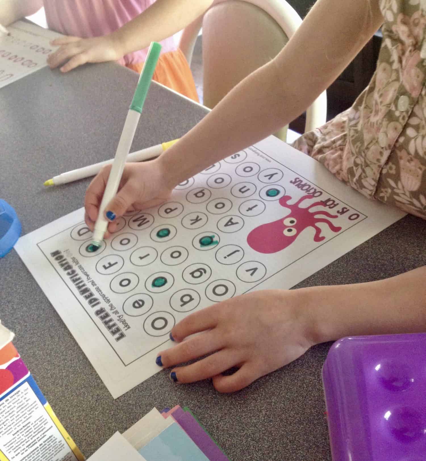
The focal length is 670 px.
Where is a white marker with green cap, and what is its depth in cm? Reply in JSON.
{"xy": [126, 143], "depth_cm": 49.9}
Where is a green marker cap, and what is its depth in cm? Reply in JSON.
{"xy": [145, 77], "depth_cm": 49.0}
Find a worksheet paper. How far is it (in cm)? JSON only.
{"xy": [197, 252], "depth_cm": 45.8}
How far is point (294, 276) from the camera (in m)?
0.43
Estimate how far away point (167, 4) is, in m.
0.74
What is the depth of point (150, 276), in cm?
44.7
